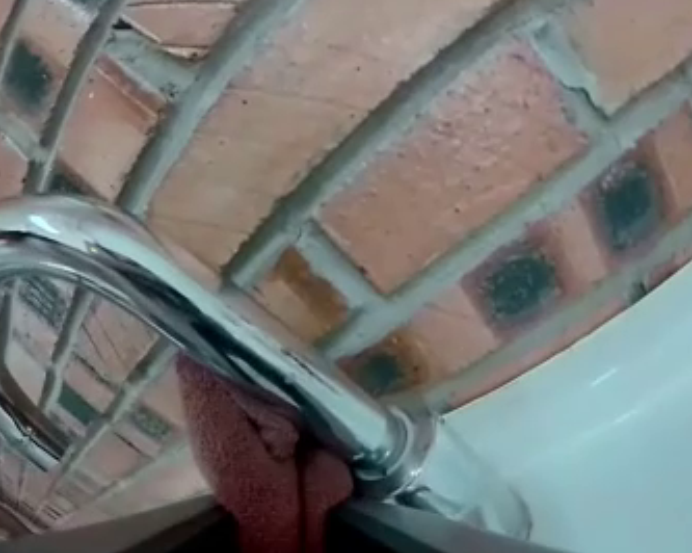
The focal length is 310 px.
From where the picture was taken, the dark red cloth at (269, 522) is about 2.8 inches away.
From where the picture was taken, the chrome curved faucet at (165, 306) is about 3.0 inches away.
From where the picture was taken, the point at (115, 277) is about 2.9 inches away.
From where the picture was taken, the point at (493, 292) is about 5.7 inches away.
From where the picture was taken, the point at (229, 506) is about 2.8 inches away.
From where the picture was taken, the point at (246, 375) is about 3.4 inches away.
